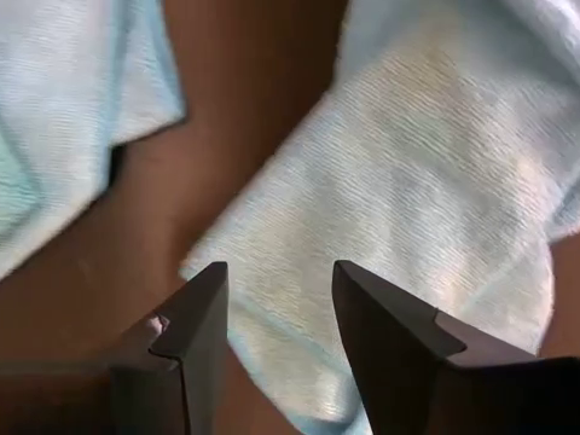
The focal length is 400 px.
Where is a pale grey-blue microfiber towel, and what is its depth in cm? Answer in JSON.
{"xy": [460, 155], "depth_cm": 14.4}
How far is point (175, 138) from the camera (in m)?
0.18
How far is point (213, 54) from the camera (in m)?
0.18
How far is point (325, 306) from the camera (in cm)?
16.5
